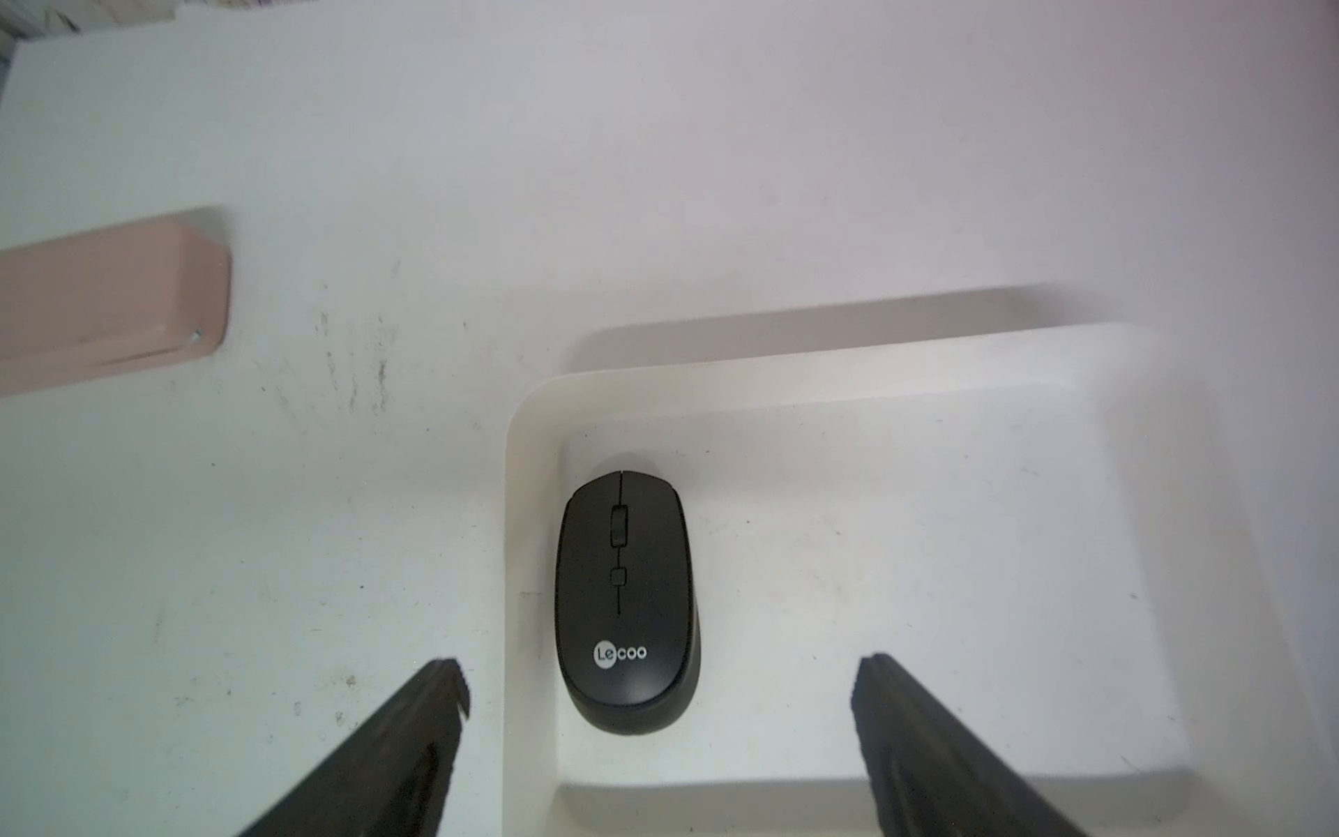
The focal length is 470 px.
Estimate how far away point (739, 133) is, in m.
0.260
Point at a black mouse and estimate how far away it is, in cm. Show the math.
Location: (625, 605)
Opposite edges: (555, 610), (694, 596)
Span in pixels = √((694 - 555)² + (610 - 596)²) = 140 px
True span ≈ 5.6 cm
Depth = focal length · true span / span in pixels = 470 · 5.6 / 140 = 18.8 cm
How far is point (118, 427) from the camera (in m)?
0.261
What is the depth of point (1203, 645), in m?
0.185
